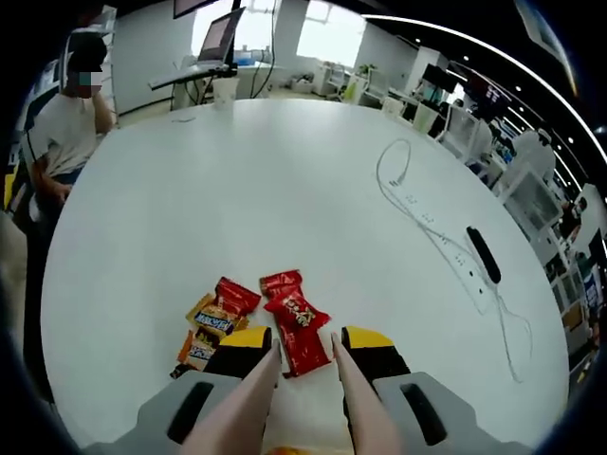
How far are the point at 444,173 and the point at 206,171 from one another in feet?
1.754

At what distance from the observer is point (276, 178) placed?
0.843ft

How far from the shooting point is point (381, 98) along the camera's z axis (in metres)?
2.585

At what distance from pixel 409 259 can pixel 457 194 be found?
303 millimetres

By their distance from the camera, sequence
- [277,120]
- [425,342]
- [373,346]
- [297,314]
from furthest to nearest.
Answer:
[277,120], [425,342], [297,314], [373,346]

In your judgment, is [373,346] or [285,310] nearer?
[373,346]

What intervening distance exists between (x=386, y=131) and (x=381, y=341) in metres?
0.593

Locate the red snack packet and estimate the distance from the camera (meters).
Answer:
(296, 319), 0.124 meters

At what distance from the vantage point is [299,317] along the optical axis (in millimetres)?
125

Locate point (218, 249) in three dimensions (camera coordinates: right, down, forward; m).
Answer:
(-0.083, 0.015, 0.177)

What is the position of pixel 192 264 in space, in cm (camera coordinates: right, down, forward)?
(-10.5, 2.8, 16.1)

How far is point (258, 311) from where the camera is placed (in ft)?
0.489

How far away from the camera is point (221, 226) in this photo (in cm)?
19.4

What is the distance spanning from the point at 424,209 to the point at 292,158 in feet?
0.746

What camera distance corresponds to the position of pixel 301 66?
3.300 m

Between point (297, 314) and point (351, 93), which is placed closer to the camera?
point (297, 314)

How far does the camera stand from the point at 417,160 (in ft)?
1.371

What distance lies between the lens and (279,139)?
331 mm
